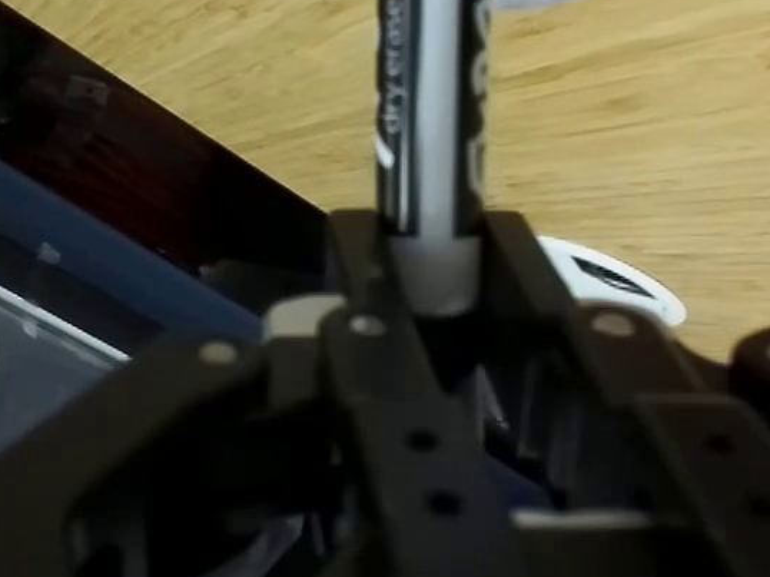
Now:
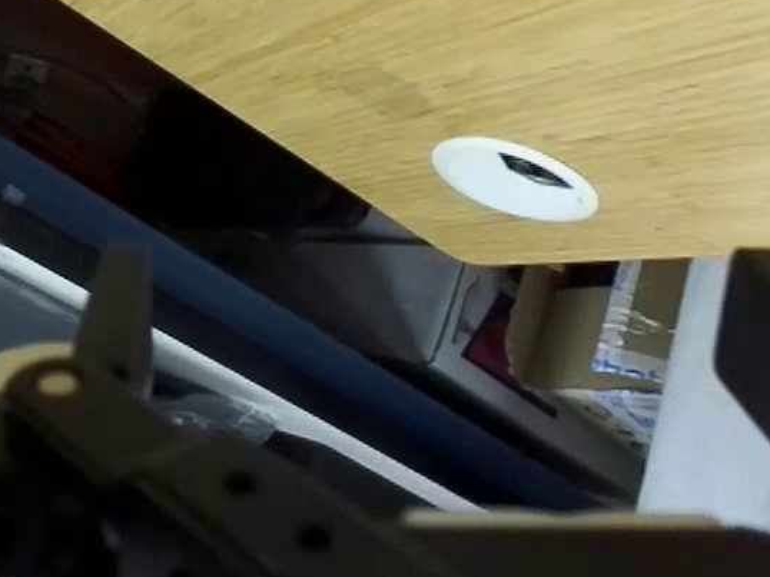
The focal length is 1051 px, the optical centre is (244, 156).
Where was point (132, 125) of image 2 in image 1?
[194, 158]
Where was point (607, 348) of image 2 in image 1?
hidden
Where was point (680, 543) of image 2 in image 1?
on the gripper
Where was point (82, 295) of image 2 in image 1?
[119, 359]
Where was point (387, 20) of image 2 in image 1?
hidden
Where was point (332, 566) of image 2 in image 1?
on the gripper
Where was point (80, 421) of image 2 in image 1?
on the gripper
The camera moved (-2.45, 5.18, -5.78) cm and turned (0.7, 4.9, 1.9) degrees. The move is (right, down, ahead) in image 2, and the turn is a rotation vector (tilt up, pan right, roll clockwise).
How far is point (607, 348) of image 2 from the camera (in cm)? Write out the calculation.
Match in image 1: hidden, so can't triangulate
Estimated depth ≈ 105.2 cm
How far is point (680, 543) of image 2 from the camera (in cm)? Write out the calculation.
Match in image 1: it moves with the camera, so can't triangulate
Estimated depth ≈ 9.4 cm
